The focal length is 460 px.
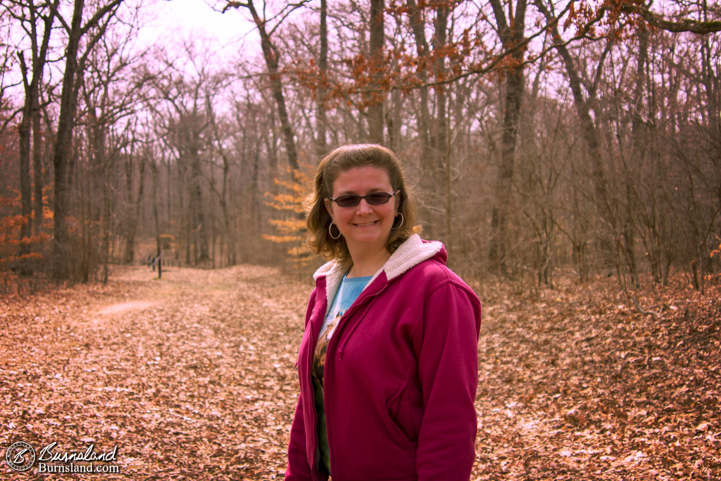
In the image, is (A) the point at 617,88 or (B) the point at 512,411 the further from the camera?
(A) the point at 617,88

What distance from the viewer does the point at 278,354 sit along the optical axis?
7.98 metres

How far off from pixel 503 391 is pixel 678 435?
2123 mm

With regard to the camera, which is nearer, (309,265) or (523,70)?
(523,70)

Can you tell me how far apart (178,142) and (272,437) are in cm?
3129

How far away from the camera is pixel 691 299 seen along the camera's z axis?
627 cm

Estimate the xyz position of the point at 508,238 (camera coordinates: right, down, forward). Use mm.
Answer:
(3254, -54, 10141)

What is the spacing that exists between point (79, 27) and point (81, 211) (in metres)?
5.72

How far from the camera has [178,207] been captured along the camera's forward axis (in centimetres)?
3988

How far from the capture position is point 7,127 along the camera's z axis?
1759cm

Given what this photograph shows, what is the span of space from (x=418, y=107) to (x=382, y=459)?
12773 mm

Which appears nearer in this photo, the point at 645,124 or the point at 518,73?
the point at 645,124

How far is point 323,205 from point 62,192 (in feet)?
49.2

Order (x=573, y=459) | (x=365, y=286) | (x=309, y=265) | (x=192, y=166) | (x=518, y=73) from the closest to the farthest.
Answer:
1. (x=365, y=286)
2. (x=573, y=459)
3. (x=518, y=73)
4. (x=309, y=265)
5. (x=192, y=166)

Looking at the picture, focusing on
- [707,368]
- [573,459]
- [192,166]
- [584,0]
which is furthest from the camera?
[192,166]

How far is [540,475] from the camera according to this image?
3.72 meters

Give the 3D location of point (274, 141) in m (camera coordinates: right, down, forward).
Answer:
(-5.50, -6.36, 29.58)

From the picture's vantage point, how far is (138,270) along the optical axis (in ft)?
73.2

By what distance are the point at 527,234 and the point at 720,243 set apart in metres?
3.93

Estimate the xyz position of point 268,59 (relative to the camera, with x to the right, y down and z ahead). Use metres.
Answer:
(-3.44, -6.74, 17.20)

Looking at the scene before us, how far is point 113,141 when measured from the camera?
2372cm

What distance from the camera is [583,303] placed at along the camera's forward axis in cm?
786

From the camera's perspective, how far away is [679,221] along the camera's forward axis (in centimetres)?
713
